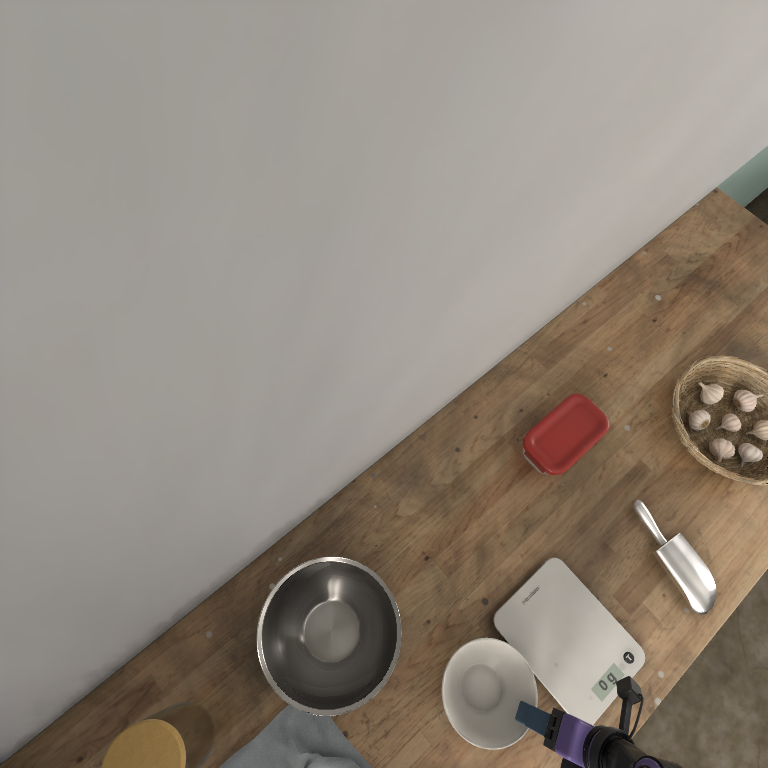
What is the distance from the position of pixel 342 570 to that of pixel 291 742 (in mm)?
263

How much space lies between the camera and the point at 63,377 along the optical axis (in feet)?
0.895

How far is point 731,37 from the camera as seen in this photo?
0.581m

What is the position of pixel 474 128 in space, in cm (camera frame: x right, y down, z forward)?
(6.2, -17.5, 36.2)

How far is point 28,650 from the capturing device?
1.736 ft

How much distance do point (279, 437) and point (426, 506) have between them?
504mm

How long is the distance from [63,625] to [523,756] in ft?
2.347

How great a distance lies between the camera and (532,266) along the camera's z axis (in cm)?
73.4

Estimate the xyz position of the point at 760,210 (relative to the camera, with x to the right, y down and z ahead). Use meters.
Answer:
(1.834, -0.845, 2.576)

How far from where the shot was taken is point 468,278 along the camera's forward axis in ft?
1.931

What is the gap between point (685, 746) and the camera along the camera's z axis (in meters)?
1.648

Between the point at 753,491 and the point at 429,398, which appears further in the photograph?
the point at 753,491

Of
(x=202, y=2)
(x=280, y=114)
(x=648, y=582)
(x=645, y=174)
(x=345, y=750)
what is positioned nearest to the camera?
(x=202, y=2)

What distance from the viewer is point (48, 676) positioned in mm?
638

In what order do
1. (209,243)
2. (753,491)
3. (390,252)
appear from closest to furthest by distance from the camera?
(209,243), (390,252), (753,491)

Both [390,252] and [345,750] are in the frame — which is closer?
[390,252]

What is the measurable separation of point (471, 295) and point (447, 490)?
478 millimetres

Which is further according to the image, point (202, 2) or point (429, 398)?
point (429, 398)

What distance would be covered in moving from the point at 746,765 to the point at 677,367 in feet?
4.591

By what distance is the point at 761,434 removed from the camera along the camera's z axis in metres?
1.059

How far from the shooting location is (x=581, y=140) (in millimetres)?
510

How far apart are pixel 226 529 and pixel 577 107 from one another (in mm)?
607

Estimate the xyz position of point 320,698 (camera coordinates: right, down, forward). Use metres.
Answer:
(-0.097, 0.481, 0.809)
